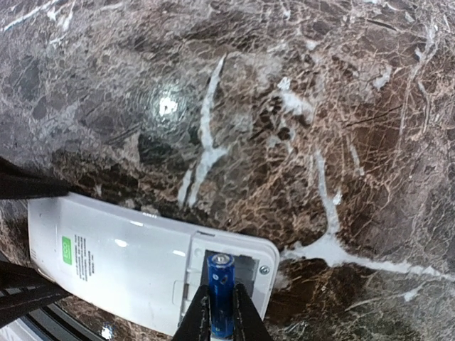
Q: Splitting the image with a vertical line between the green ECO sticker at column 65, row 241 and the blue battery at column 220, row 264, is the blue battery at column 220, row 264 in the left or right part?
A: Right
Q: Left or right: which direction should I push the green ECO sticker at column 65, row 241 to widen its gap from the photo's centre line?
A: Left
